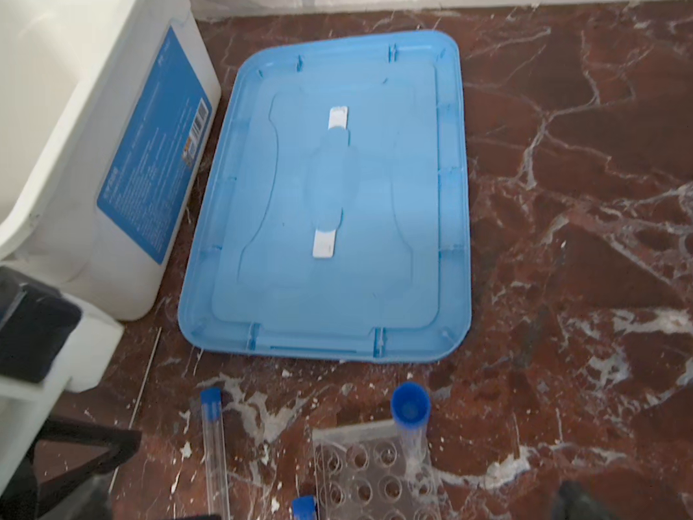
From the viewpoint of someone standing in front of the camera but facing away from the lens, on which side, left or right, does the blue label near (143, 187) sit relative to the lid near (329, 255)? left
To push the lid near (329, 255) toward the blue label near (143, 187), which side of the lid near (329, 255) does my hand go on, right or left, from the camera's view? right
